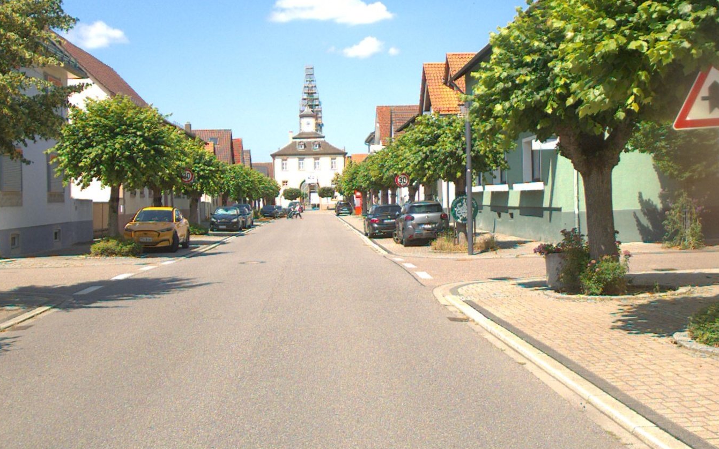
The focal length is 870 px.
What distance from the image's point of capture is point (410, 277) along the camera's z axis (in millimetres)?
18320

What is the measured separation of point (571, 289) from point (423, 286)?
282 cm

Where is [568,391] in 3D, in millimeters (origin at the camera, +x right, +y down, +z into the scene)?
(1809, 1374, 7546)

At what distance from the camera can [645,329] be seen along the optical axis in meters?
10.2

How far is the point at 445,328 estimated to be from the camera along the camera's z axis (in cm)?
1135

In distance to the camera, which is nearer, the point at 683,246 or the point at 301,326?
the point at 301,326

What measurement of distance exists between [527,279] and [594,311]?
5496 millimetres

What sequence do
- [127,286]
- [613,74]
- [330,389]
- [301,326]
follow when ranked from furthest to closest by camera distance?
[127,286] > [301,326] > [613,74] > [330,389]

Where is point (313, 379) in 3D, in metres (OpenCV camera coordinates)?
(-0.41, 1.31, 7.70)

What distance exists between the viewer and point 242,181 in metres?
65.4

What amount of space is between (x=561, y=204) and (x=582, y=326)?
57.6 ft

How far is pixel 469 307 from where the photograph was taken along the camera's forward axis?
1324 cm

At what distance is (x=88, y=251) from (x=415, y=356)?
83.6 feet

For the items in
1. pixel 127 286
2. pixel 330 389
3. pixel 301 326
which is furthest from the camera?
pixel 127 286

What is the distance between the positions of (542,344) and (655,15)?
11.6 ft

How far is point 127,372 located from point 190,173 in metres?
30.1

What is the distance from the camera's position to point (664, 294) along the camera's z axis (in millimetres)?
13900

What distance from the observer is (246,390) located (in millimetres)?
7114

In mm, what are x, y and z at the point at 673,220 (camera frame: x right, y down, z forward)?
(9176, -119, 25459)

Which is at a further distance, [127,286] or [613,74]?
[127,286]

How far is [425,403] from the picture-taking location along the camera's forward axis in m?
6.89

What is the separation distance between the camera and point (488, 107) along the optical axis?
1434 centimetres

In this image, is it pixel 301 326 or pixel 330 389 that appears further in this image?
pixel 301 326
